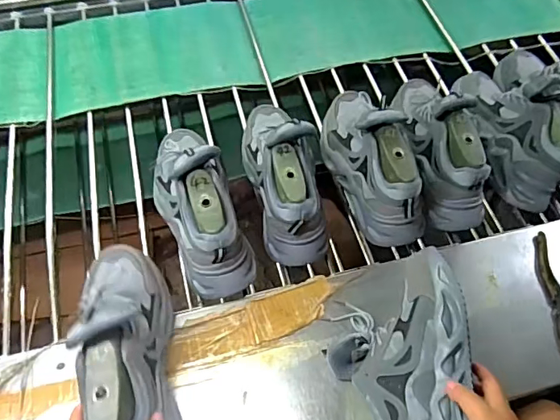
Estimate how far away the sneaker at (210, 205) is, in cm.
72.4
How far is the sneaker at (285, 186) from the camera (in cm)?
76.4
